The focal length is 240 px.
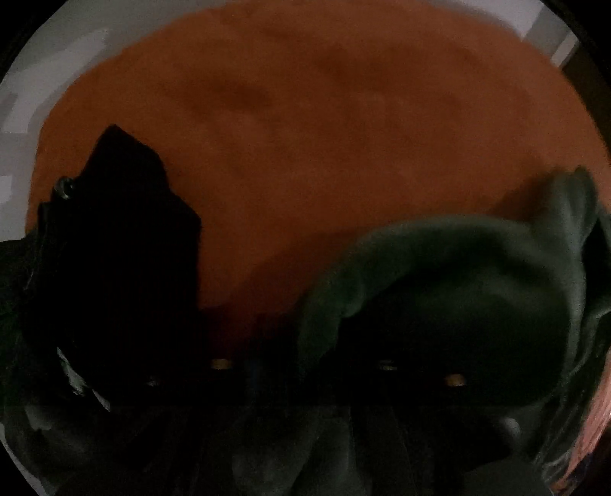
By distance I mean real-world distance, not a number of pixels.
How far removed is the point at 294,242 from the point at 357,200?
0.043m

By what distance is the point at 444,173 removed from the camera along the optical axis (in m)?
0.126

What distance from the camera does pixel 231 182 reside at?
132 millimetres

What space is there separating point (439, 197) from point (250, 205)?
0.115 meters

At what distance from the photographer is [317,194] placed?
5.12 inches

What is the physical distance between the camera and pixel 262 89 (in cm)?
13.2

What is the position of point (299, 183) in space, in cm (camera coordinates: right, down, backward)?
(-0.2, -4.2, -13.1)

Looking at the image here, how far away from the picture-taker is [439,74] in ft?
0.424

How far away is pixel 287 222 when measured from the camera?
0.130m

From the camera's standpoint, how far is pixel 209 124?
0.436ft

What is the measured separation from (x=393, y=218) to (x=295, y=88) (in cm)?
10.9

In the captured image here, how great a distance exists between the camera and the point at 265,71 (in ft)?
0.430

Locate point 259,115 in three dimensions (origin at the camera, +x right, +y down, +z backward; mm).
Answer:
(-28, -91, -132)

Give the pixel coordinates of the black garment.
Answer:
(114, 244)

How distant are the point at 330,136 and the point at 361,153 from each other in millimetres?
22
